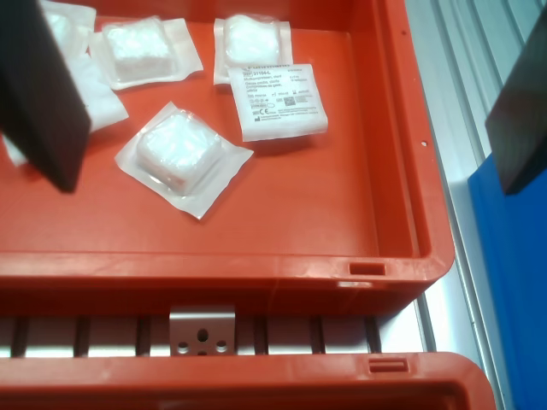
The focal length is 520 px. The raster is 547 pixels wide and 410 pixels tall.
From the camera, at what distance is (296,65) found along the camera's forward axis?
0.436 metres

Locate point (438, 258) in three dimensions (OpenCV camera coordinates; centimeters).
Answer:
(10.0, 3.6, 31.9)

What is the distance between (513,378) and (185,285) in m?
0.240

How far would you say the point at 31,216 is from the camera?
37.8 cm

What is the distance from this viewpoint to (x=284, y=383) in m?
0.274

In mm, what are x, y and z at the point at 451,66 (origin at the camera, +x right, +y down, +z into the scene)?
(171, -128, 505)

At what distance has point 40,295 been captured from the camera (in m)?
0.311

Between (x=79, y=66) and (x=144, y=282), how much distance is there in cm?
21.2

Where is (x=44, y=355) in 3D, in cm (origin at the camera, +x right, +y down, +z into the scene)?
(-14.8, 10.1, 33.9)

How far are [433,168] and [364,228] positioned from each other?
0.083m

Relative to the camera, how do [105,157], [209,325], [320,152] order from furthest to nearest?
[320,152], [105,157], [209,325]

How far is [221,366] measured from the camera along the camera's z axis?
272 mm

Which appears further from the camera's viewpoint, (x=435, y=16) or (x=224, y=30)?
(x=435, y=16)

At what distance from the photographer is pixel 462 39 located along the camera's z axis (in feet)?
1.718

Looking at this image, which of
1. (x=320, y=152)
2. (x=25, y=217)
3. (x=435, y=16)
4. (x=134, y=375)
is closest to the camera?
(x=134, y=375)

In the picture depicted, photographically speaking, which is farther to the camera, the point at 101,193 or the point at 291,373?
the point at 101,193

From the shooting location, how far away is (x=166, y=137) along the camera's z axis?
39.0 centimetres

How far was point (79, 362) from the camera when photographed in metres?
0.267

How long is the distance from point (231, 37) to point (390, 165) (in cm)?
17.7

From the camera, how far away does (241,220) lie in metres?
0.399

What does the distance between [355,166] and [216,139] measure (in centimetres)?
11.9

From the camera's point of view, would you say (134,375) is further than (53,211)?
No

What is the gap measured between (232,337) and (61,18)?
304 mm
